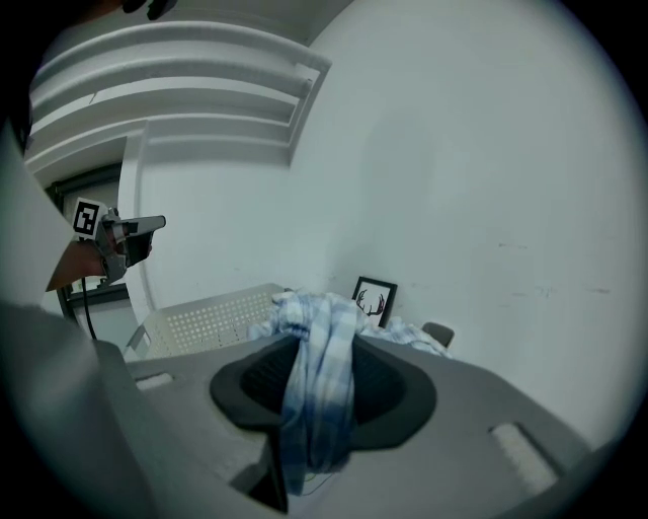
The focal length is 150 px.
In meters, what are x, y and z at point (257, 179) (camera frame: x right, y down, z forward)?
(-0.425, -0.505, 0.876)

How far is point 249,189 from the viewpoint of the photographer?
0.86 m

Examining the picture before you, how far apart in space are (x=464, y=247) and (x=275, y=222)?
97.7 cm

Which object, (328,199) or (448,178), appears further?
(328,199)

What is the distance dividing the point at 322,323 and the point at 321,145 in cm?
84.1

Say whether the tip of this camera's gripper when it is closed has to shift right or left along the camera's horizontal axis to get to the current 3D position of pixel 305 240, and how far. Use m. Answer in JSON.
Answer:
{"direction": "left", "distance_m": 0.105}

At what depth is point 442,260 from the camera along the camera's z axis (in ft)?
1.14

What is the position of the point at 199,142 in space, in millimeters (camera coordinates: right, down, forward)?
(-746, -699, 631)

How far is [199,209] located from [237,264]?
0.39m

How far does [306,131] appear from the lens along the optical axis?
2.495ft

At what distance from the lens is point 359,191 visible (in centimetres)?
54.1

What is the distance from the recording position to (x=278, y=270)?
1.02 meters

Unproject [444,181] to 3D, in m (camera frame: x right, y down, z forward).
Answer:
(0.313, -0.197, 0.308)

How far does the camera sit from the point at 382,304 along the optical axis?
0.48 m

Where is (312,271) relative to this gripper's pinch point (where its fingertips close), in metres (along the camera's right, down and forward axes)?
(-0.060, 0.023, 0.790)

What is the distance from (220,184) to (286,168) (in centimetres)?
45.8

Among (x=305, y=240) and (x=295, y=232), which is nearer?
(x=305, y=240)

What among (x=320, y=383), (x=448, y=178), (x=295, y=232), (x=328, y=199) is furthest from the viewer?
(x=295, y=232)

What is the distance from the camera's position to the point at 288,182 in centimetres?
99.7

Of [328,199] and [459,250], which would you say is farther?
[328,199]

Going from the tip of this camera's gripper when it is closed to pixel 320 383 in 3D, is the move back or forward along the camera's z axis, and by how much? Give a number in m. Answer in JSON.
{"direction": "back", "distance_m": 0.023}

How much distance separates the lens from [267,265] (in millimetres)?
973

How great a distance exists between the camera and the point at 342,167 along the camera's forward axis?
0.59 meters

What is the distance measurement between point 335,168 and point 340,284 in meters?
0.53

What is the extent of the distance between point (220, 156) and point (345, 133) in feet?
2.46

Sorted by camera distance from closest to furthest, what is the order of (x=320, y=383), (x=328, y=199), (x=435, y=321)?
1. (x=320, y=383)
2. (x=435, y=321)
3. (x=328, y=199)

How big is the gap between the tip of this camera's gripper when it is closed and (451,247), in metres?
0.41
